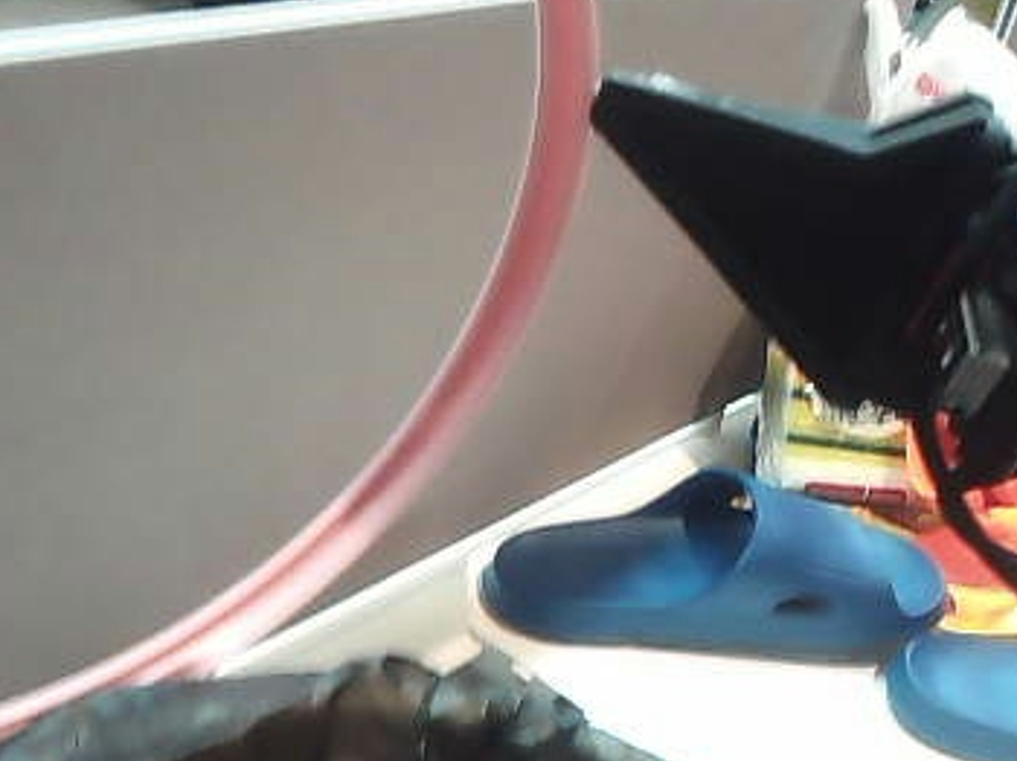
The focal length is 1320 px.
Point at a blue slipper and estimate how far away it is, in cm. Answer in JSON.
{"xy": [736, 562], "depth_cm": 75.5}
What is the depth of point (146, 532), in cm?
57.7
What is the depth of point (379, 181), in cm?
57.1
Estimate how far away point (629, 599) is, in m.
0.767
